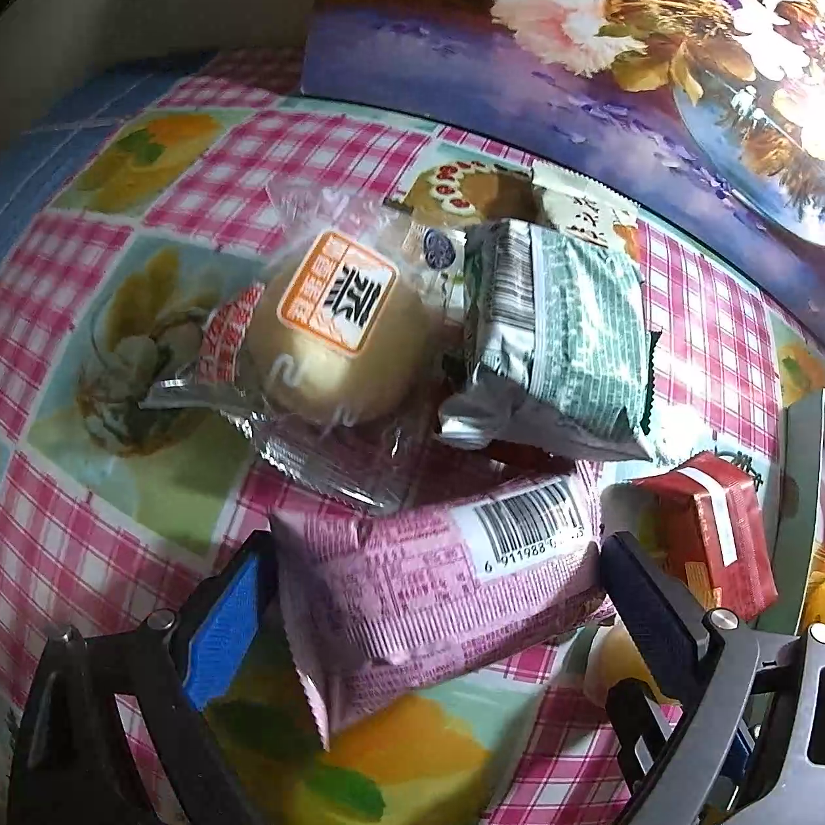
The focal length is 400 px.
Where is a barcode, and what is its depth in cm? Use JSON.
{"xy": [537, 518], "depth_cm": 10.2}
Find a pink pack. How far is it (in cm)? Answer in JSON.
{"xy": [391, 607], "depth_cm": 8.5}
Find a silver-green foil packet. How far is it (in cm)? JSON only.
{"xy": [558, 343], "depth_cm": 10.1}
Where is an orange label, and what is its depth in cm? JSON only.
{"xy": [340, 287], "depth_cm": 10.5}
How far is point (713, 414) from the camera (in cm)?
16.8
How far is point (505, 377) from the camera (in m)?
0.098
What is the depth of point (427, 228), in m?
0.124
